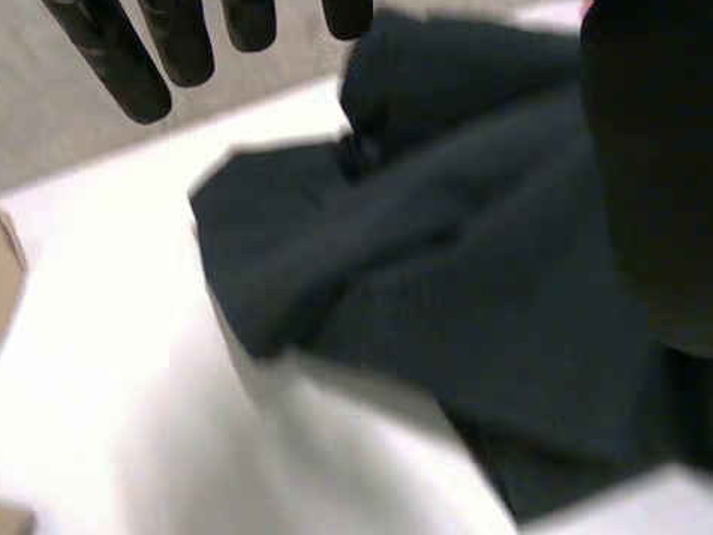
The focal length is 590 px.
<question>Based on this photo, what's the distance between the surface at [271, 516] and the surface at [56, 288]?
(A) 26.8 cm
(B) 45.6 cm</question>
<answer>A</answer>
<question>Based on this photo, what's the distance between the surface at [229, 89] and the surface at [170, 141]?
(A) 4.8 cm
(B) 3.3 cm
(C) 10.5 cm
(D) 7.1 cm</question>
<answer>C</answer>
<question>Based on this photo, what's the distance between the surface at [101, 176] and the surface at [427, 444]?
(A) 51.0 cm
(B) 80.0 cm</question>
<answer>A</answer>
<question>Find the distance between the surface at [271, 516] and the camera.
(A) 12.9 cm
(B) 23.2 cm</question>
<answer>B</answer>
<question>How far back from the surface at [117, 522] is the surface at [101, 176] along the optical axis?
(A) 19.4 cm
(B) 74.3 cm
(C) 9.9 cm
(D) 37.9 cm</question>
<answer>D</answer>
<question>Compared to the surface at [427, 444], how much farther from the lens is the surface at [170, 141]?
(A) 41.9 cm
(B) 65.9 cm</question>
<answer>A</answer>
